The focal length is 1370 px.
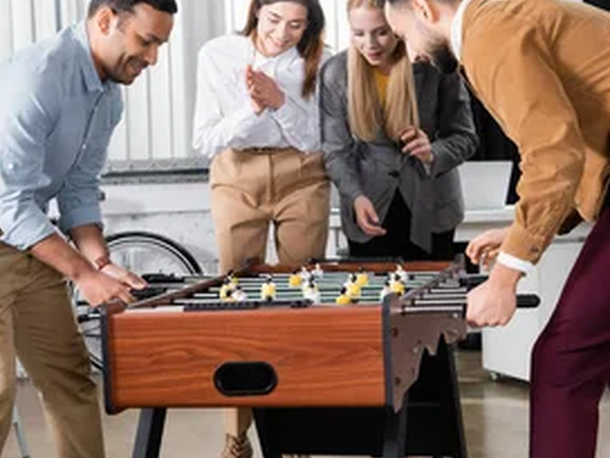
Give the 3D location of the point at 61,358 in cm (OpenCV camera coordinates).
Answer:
(-61, 32, 343)

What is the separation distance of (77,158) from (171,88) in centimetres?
323

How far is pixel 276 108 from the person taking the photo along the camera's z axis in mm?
3846

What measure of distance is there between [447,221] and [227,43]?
32.6 inches

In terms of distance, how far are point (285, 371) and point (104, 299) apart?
64cm

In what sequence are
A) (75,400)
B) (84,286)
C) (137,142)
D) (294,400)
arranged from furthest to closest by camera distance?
(137,142) > (75,400) > (84,286) > (294,400)

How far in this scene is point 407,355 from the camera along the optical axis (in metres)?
2.47

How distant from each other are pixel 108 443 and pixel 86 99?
76.5 inches

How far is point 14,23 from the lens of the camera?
20.8 ft

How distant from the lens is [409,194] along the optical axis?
392 centimetres

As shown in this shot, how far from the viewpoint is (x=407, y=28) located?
288 cm

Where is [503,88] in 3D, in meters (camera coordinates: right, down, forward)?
(0.39, -0.27, 2.65)

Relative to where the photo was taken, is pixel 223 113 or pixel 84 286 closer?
pixel 84 286

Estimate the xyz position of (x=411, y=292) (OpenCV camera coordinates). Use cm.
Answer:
(21, 13, 275)

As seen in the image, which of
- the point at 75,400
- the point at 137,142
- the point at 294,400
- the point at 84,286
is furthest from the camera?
the point at 137,142

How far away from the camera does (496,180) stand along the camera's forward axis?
662cm

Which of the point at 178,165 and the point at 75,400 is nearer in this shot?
the point at 75,400

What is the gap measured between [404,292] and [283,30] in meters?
1.21

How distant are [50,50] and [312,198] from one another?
1.07 metres

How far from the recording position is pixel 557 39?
2769 millimetres

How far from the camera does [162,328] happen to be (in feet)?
8.01

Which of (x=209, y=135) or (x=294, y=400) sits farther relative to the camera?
(x=209, y=135)

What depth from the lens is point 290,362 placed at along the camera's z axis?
2.39 meters
